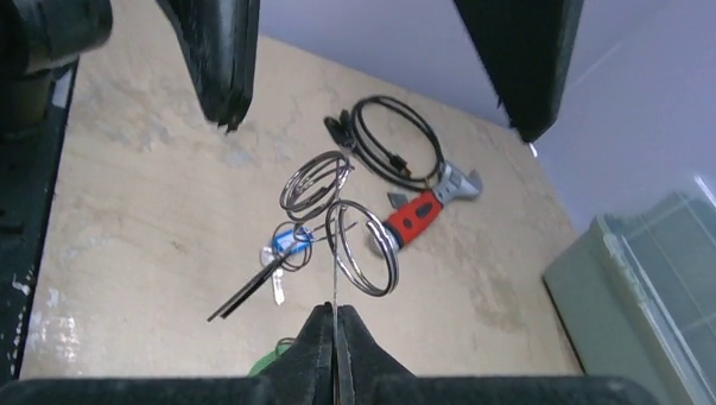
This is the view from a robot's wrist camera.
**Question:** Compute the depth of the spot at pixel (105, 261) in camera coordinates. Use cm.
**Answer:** 36.0 cm.

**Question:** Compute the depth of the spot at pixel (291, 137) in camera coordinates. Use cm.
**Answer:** 56.1 cm.

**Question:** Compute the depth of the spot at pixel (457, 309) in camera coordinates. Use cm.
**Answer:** 53.6 cm.

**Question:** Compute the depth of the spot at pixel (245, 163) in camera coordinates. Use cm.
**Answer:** 49.8 cm.

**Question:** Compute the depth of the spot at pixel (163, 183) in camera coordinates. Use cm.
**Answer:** 43.0 cm.

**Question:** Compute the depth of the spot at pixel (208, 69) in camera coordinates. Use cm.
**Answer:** 10.1 cm.

